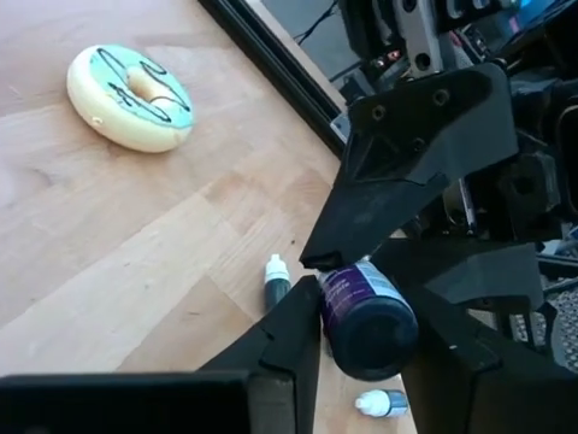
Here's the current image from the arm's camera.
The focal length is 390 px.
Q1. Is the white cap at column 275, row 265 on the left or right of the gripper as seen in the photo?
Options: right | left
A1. left

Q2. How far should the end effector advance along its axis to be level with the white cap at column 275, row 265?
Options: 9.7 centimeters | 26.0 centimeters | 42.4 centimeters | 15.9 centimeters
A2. 15.9 centimeters

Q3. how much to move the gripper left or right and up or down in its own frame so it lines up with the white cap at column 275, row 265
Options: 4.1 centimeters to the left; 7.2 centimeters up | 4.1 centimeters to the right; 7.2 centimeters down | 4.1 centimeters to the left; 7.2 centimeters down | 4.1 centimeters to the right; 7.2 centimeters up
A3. 4.1 centimeters to the left; 7.2 centimeters down

